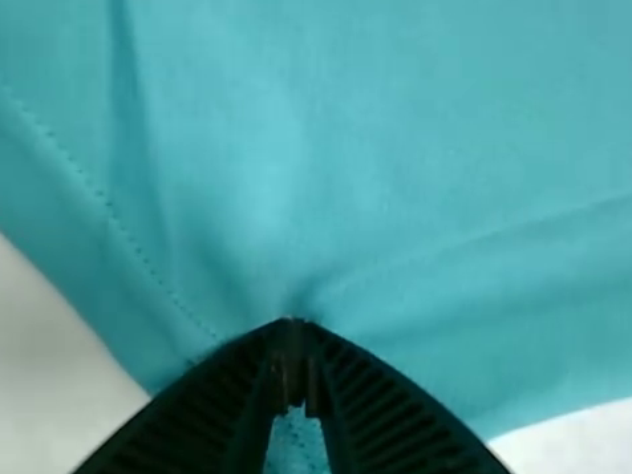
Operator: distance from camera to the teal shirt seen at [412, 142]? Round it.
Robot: 5 in.
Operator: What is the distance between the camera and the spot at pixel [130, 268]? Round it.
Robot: 5 in.
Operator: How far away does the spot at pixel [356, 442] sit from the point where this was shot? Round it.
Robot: 3 in.
